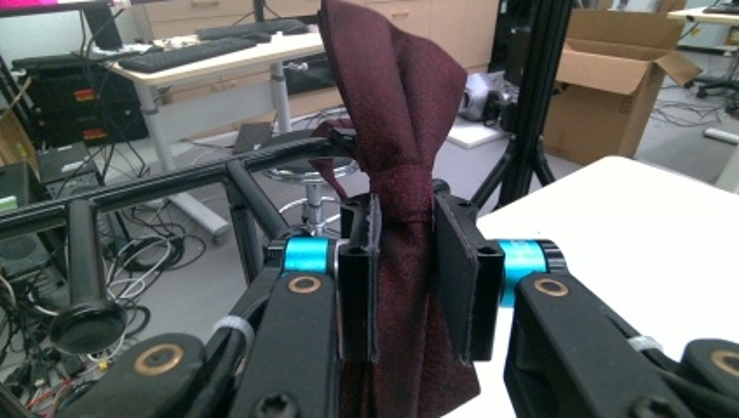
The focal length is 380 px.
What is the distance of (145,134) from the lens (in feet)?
7.471

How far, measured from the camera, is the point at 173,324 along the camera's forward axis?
1118mm

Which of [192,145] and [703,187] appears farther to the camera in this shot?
[192,145]

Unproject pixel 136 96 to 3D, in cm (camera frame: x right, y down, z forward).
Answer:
(-133.6, -64.5, 215.4)

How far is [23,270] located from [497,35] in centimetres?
350.8

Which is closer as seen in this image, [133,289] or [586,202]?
[586,202]

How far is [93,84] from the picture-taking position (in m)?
2.012

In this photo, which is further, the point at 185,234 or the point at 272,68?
the point at 272,68

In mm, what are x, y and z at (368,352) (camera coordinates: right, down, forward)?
(0, 31, 83)

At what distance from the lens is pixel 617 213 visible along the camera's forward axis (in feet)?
1.418

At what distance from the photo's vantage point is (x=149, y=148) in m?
2.165

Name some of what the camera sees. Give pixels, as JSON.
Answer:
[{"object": "dark red patterned cloth", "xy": [396, 86]}]

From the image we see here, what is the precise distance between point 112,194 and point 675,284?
1.392 ft

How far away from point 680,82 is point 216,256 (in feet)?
6.467

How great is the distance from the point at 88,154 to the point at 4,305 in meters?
0.553

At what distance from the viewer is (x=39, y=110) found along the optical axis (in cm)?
198.2

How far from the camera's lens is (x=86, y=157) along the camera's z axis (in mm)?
1302

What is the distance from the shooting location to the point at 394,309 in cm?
9.5
